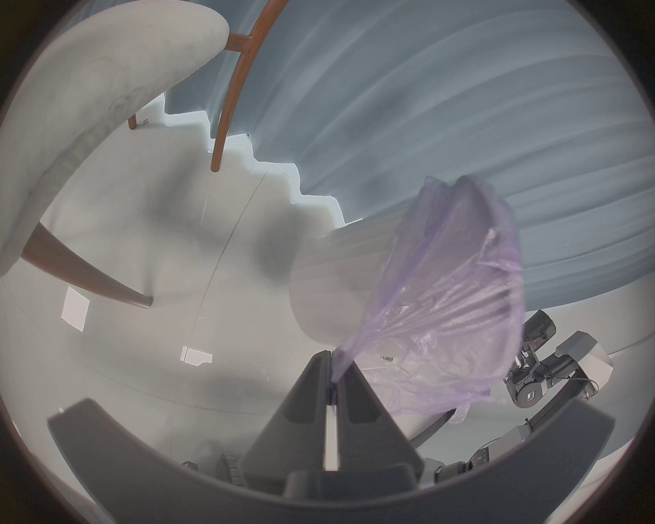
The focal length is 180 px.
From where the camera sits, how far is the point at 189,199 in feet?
1.320

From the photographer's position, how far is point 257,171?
557mm

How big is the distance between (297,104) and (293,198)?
1.093ft

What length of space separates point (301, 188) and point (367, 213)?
0.875ft

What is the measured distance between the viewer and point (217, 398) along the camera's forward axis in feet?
1.127

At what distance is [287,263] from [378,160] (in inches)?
17.58

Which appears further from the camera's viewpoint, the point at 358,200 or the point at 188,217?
the point at 358,200

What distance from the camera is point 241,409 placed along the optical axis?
370 mm

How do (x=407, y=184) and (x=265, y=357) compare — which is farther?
(x=407, y=184)

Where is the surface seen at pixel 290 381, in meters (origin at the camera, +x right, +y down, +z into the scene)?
(-0.114, 0.372, 0.483)

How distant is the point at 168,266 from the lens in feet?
1.141

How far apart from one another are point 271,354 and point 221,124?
618 millimetres

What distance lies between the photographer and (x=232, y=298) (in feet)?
1.444

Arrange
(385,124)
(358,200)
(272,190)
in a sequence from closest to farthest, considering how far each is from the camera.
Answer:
(385,124)
(272,190)
(358,200)

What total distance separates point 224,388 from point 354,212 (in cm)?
73.6

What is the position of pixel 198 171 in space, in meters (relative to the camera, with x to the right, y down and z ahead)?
(-0.388, -0.276, 0.426)

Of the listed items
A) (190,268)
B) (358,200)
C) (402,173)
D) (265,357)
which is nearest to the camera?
(190,268)

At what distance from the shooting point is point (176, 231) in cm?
37.3

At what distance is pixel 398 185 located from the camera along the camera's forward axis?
21.20 inches

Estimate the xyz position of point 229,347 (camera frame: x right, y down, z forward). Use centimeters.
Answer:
(-25.8, 22.3, 40.3)

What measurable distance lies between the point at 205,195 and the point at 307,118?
36.2cm

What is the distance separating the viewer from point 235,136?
0.515 m

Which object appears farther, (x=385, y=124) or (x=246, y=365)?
(x=246, y=365)
